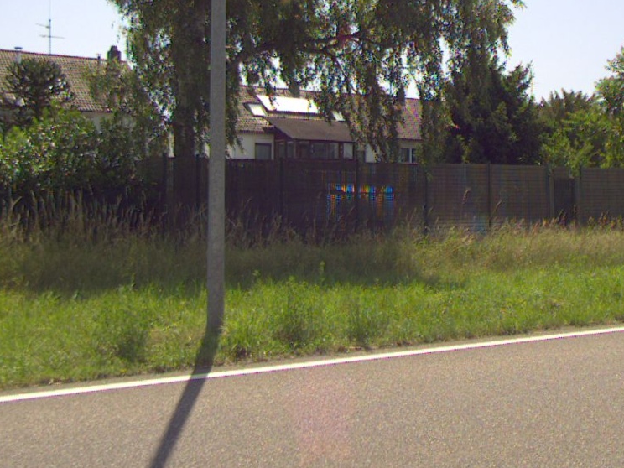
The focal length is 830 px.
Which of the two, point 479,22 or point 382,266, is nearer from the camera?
point 382,266

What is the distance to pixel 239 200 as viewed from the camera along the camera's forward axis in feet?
62.4

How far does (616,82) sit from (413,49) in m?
11.5

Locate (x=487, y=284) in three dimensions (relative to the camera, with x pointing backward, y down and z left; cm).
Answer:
(-1017, 59, -217)

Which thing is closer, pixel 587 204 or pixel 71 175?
pixel 71 175

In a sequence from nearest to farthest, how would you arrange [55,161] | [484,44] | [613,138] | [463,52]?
[55,161] → [484,44] → [463,52] → [613,138]

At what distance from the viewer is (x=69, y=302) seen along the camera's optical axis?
8468mm

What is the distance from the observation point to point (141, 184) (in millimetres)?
18259

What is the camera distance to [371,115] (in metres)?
22.0

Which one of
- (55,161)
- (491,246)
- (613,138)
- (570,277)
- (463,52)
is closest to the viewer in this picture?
(570,277)

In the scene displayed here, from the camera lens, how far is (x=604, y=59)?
26302mm

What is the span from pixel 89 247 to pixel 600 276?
6.69 metres

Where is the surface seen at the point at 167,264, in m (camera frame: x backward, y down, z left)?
(-11.03, 0.37, 1.90)

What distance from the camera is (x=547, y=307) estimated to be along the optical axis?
8.84 m

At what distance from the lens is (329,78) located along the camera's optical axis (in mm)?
20843

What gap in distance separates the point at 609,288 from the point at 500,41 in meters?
10.6

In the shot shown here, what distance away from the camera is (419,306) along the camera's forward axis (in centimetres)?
865

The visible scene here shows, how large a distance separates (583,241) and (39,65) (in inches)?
1253

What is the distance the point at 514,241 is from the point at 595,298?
4.27 metres

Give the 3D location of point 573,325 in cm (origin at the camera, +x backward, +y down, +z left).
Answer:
(-812, 86, -257)

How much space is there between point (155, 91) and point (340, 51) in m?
4.51

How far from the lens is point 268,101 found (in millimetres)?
23592
